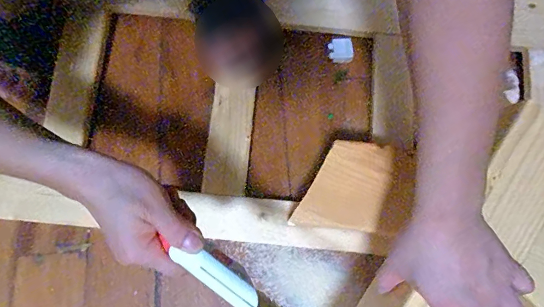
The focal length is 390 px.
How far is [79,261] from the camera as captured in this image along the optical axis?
51.5 cm

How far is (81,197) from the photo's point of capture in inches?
12.83

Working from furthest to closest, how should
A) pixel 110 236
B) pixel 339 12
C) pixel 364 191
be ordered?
pixel 339 12, pixel 364 191, pixel 110 236

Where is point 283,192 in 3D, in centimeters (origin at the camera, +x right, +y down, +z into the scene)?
(1.5, 5.3, 54.1)

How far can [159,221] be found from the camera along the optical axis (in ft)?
0.982

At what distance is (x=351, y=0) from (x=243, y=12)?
0.160 m

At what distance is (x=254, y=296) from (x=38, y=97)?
456mm

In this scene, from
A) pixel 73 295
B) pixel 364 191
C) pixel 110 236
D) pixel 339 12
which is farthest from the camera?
pixel 339 12

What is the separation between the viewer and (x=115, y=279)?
506 millimetres

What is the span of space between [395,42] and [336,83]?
0.330 ft

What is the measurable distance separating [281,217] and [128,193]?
248 millimetres

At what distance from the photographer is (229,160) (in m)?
0.539

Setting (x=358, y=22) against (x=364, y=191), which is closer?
(x=364, y=191)

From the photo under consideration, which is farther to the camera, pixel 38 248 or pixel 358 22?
pixel 358 22

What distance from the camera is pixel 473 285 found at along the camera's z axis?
30.7 cm

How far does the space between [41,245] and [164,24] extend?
35.4 cm

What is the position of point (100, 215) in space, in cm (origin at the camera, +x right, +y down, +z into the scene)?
(-13.9, 5.1, 31.9)

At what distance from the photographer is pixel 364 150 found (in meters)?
0.464

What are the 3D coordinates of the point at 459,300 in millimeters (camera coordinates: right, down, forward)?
(149, 117, 311)

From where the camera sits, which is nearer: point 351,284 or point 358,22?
point 351,284

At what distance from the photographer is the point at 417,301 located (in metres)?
0.331

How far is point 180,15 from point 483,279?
1.657 ft

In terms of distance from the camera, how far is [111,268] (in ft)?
1.663
